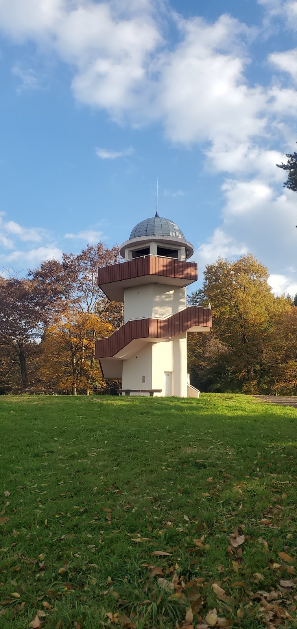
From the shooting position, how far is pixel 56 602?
4250 millimetres

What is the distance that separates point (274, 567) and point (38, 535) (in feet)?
10.5

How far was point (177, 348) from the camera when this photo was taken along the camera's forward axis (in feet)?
86.3

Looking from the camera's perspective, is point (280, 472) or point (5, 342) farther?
point (5, 342)

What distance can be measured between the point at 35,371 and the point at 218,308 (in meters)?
19.0

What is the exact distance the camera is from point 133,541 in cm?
536

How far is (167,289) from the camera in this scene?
87.9 feet

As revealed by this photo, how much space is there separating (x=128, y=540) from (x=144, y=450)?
4.09m

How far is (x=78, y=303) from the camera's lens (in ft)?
126

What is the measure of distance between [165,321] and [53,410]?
11245 mm

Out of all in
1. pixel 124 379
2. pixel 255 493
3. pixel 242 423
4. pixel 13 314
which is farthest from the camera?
pixel 13 314

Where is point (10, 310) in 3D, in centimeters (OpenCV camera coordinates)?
(-1256, -37, 3616)

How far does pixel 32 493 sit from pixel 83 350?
29.7 meters

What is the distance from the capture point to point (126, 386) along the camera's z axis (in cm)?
2680

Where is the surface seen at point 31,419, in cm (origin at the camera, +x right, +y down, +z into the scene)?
(-394, 355, 1343)

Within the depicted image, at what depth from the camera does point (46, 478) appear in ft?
25.6

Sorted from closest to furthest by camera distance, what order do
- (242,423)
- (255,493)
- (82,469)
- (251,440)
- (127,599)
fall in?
(127,599) → (255,493) → (82,469) → (251,440) → (242,423)

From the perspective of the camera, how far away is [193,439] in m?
10.5

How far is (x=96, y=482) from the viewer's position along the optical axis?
7.54 m

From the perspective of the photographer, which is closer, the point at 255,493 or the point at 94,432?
the point at 255,493

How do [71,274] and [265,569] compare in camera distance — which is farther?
[71,274]

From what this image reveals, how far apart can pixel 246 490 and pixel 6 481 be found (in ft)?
14.6

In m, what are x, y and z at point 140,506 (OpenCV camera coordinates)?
(-0.13, 3.09, 6.41)
